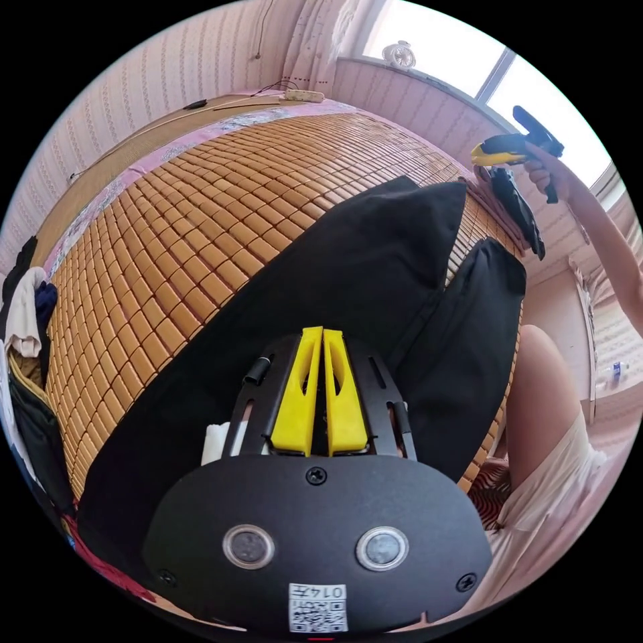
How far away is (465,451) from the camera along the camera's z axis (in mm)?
165

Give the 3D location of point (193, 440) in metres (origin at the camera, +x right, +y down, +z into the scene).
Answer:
(-0.123, 0.106, 0.133)

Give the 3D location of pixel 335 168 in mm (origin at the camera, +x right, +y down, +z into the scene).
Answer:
(23, -295, 277)

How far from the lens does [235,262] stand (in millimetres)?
193

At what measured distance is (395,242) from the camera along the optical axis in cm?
23.2

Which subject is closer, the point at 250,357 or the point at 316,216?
the point at 250,357

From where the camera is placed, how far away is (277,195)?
230 millimetres

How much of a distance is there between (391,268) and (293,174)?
0.225 meters

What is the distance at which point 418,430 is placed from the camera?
0.550 feet

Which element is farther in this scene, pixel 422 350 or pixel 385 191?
pixel 385 191

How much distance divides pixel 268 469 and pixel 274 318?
148 mm

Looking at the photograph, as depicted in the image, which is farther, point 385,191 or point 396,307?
point 385,191

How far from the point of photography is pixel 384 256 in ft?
0.733

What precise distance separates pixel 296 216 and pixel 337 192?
0.090 metres

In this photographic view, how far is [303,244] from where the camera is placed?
0.210 meters

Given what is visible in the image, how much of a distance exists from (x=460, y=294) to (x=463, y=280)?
3.2cm

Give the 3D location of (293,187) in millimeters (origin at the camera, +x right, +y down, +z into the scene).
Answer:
(-46, -212, 240)

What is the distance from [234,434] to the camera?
60 millimetres

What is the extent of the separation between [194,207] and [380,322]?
11.79 inches

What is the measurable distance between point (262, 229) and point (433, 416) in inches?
11.68

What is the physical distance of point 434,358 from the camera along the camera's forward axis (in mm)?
193
